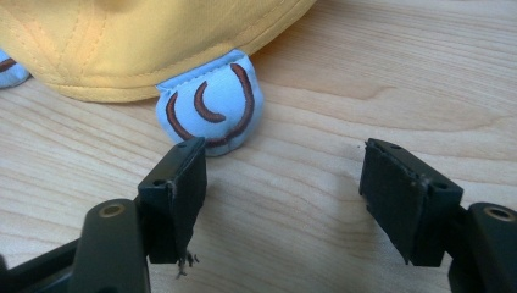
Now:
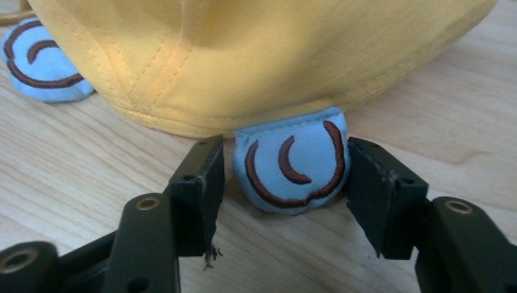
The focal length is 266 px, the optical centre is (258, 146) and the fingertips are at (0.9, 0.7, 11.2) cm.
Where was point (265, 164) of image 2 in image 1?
[183, 110]
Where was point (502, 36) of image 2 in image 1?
out of view
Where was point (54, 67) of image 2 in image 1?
out of view
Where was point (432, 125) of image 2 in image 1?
[345, 69]
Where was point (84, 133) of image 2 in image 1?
[21, 114]
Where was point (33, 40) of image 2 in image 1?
out of view
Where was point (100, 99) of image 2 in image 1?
[35, 82]
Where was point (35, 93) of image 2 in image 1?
out of view
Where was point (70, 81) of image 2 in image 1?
[2, 66]
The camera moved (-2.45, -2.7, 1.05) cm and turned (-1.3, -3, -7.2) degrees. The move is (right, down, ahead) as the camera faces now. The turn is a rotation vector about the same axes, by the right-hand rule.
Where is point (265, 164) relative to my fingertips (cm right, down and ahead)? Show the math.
Match in image 1: (183, 110)
Lens distortion: small
Corrected for the turn = (183, 110) rotated by (1.3, 3, 7.2) degrees = (203, 96)
Disparity in y = 96 - 164 = -68 px
Pixels from centre = 96 - 146 = -50 px
Depth = (focal length * move down - pixels from centre * move ahead) / disparity = (266 * (-2.7) - (-50) * 1.05) / (-68) = (-718.2 - (-52.5)) / (-68) = -665.7 / (-68) = 9.8 cm
Right of the camera = (x - centre x) * depth / focal length = (265 - 258) * 9.8 / 266 = 0.3 cm
Down from the camera = (y - centre y) * depth / focal length = (164 - 146) * 9.8 / 266 = 0.7 cm
From the fingertips = (right, down, depth) - fingertips = (0.3, 0.7, 9.8) - (0.9, 0.7, 11.2) = (-0.6, 0.0, -1.4) cm
Between the fingers? yes
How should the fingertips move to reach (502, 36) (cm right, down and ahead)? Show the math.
Match in image 1: out of view, so can't triangulate
Depth ≈ 15.6 cm
Right of the camera ≈ 14.5 cm
Down from the camera ≈ -6.5 cm
From the fingertips = (right, down, depth) - fingertips = (14.5, -6.5, 15.6) - (0.9, 0.7, 11.2) = (13.6, -7.2, 4.4) cm
Between the fingers? no
